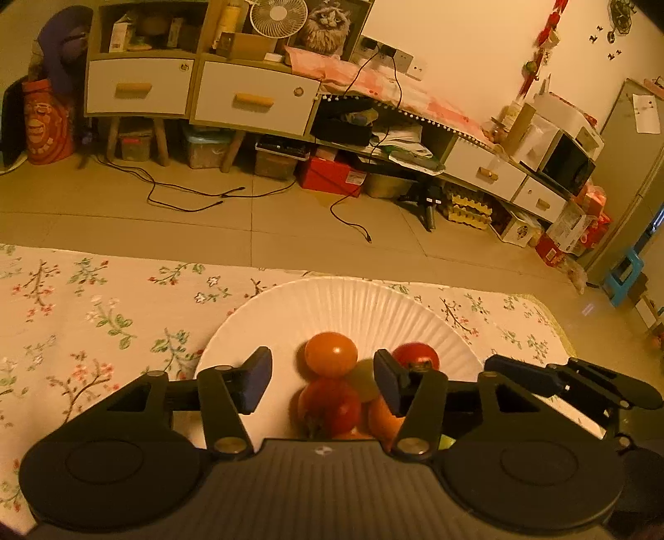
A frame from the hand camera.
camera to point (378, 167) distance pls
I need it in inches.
Roughly 43.0 inches from the viewpoint.
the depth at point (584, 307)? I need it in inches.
The depth is 53.5 inches.
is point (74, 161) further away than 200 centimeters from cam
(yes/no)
No.
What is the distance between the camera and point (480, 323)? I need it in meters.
Depth: 0.316 meters.
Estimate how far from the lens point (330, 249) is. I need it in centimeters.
90.2 centimeters or so.
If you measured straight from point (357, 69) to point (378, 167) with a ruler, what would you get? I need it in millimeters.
~380 millimeters
